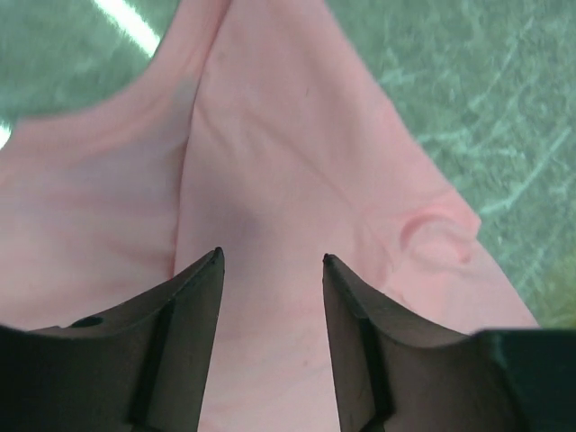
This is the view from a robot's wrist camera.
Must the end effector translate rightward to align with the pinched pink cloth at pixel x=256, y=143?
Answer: No.
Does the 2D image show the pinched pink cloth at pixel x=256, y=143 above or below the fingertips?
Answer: Above.
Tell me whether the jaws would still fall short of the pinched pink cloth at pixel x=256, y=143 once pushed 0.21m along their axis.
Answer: No.
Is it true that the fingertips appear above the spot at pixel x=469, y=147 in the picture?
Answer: No.
